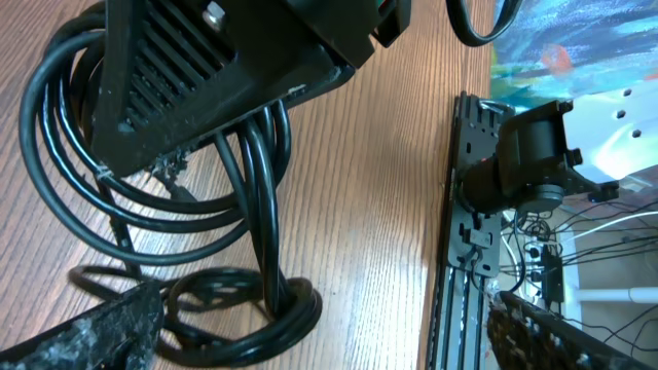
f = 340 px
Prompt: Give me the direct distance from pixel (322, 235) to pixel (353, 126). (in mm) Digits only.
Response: 146

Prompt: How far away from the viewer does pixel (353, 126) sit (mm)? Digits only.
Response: 425

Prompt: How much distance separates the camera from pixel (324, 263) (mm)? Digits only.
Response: 363

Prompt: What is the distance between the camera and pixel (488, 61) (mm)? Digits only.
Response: 537

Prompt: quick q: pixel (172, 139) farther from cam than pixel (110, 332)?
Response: yes

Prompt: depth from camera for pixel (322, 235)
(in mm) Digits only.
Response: 371

